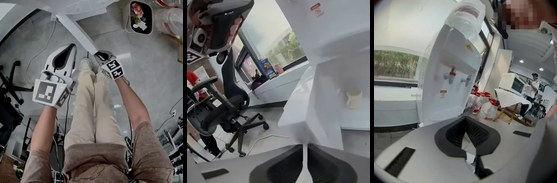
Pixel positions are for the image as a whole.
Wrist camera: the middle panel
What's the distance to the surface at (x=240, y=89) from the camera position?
Somewhere near 91.9 cm.
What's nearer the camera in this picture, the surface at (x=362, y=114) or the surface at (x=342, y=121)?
The nearer one is the surface at (x=362, y=114).
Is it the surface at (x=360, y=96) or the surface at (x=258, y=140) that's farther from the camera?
The surface at (x=258, y=140) sits farther back.
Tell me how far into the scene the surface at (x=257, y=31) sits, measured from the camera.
120.6 cm.
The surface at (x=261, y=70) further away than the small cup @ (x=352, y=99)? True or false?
True
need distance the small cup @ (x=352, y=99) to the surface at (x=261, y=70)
Looks like 138.4 cm.
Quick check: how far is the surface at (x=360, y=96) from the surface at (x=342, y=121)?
Best guess: 17.4 cm.
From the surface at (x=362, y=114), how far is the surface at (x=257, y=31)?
156.2 cm or so.
